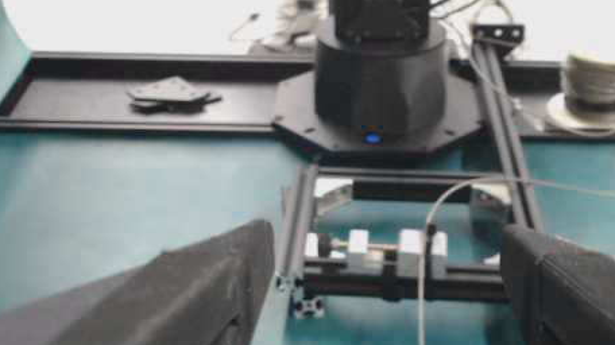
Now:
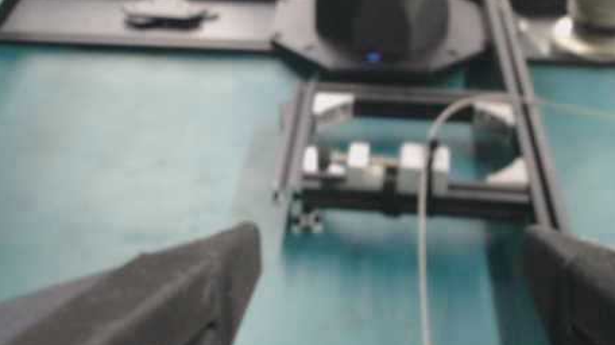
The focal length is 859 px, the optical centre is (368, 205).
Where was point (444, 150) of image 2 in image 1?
[442, 234]
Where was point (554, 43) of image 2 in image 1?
[549, 120]
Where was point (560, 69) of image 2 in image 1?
[554, 145]
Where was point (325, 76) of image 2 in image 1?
[326, 158]
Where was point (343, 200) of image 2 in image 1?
[343, 285]
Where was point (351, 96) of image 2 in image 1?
[351, 179]
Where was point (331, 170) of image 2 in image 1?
[332, 256]
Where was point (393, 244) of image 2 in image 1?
[393, 330]
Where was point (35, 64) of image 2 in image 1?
[44, 150]
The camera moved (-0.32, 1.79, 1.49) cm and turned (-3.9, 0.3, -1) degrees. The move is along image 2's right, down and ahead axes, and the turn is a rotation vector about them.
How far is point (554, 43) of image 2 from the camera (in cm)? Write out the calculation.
Match in image 1: (549, 120)
Lens distortion: small
With the camera's turn undone = (549, 120) rotated by (3.9, -0.3, 1) degrees = (548, 64)
Disparity in y = 64 - 43 = 21 px
Pixels from centre = 64 - 205 = -141 px
Depth = (focal length * move down - pixels from centre * move ahead) / disparity = (859 * 1.79 - (-141) * 1.49) / 21 = (1537.61 - (-210.09)) / 21 = 1747.7 / 21 = 83.2 cm
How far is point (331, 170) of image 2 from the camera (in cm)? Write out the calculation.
Match in image 1: (332, 256)
Lens distortion: small
With the camera's turn undone = (332, 256) rotated by (3.9, -0.3, 1) degrees = (327, 197)
Disparity in y = 197 - 170 = 27 px
Pixels from centre = 197 - 205 = -8 px
Depth = (focal length * move down - pixels from centre * move ahead) / disparity = (859 * 1.79 - (-8) * 1.49) / 27 = (1537.61 - (-11.92)) / 27 = 1549.53 / 27 = 57.4 cm
